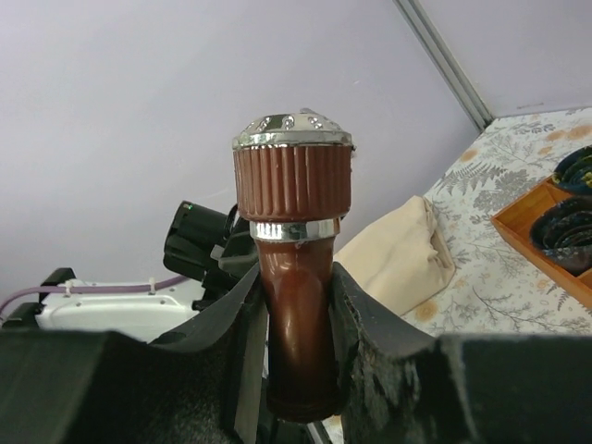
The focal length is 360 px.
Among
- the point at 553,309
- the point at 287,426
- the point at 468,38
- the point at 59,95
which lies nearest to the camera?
the point at 553,309

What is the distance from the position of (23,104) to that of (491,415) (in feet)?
2.59

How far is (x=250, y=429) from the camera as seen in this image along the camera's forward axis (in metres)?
0.09

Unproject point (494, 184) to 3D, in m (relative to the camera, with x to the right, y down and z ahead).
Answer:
(0.356, -0.076, 0.657)

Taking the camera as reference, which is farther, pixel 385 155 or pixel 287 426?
pixel 385 155

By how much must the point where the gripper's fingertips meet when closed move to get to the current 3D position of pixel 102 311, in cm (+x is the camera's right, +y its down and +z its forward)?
(-21.0, 7.2, 23.5)

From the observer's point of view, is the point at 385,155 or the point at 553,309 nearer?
the point at 553,309

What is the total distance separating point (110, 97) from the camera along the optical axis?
2.122 feet

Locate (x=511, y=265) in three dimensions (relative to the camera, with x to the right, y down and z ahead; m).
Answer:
(0.298, 0.056, 0.503)

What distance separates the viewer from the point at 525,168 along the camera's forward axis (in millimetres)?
627

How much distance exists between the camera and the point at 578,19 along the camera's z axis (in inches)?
21.82

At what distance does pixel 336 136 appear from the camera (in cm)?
10.9

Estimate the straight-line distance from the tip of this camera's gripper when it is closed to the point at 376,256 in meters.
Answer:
0.52

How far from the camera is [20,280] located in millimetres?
661

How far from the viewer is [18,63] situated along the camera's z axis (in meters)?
0.60

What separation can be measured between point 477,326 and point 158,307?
0.40m

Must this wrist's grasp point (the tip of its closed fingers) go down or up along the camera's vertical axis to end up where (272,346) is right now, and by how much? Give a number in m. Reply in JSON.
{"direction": "down", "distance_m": 0.022}

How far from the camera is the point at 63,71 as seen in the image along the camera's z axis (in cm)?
61.8

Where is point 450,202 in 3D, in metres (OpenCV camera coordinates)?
(0.299, -0.048, 0.713)

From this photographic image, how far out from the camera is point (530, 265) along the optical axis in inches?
19.02

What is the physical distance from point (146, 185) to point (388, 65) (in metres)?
0.57

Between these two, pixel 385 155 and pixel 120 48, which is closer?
pixel 120 48

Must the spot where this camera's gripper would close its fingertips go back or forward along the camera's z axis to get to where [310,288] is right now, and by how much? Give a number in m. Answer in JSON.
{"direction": "back", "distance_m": 0.033}

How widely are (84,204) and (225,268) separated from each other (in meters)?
0.55

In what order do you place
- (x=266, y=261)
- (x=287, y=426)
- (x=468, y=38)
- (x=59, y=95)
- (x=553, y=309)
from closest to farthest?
(x=266, y=261) < (x=553, y=309) < (x=287, y=426) < (x=59, y=95) < (x=468, y=38)

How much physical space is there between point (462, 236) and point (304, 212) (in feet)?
1.91

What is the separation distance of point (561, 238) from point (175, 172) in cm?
62.9
